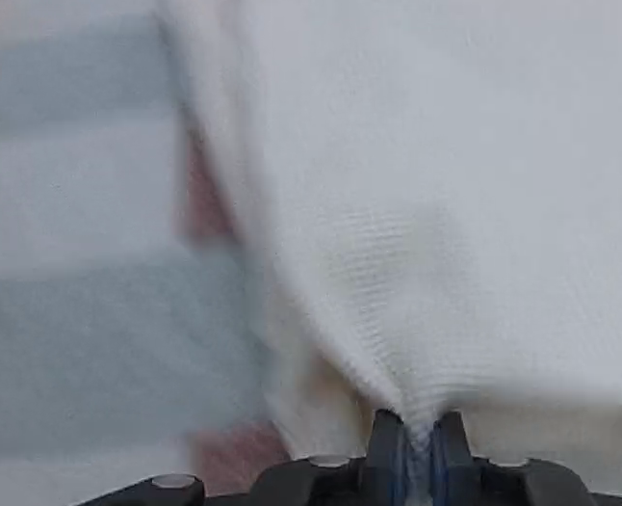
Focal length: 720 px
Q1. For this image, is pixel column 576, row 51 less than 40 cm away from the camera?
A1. yes

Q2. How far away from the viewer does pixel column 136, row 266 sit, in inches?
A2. 9.3 in

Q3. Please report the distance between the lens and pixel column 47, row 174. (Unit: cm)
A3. 26.5 cm

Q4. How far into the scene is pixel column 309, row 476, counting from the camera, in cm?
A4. 10.0 cm

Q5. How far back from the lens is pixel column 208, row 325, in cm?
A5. 22.1 cm

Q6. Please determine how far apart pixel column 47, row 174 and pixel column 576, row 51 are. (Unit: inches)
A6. 7.9 in

